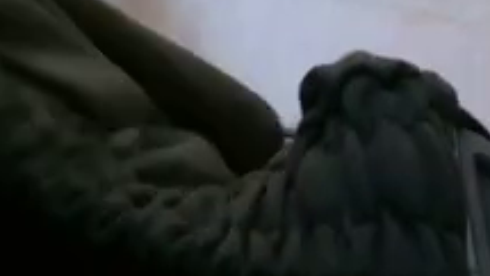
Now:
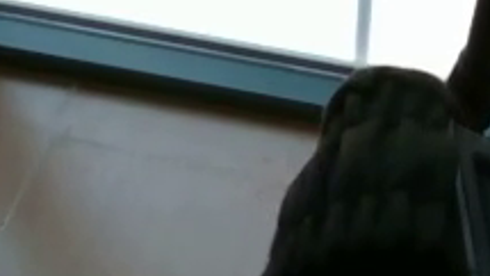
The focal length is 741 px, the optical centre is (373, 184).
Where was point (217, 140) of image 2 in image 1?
out of view
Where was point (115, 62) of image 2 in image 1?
out of view
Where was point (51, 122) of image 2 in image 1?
out of view
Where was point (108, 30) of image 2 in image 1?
out of view
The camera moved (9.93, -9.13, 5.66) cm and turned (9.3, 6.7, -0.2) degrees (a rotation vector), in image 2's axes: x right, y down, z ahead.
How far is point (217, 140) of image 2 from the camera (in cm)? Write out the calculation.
Match in image 1: out of view, so can't triangulate
Depth ~ 136.6 cm
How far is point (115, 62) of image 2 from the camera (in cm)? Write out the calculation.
Match in image 1: out of view, so can't triangulate
Depth ~ 138.0 cm
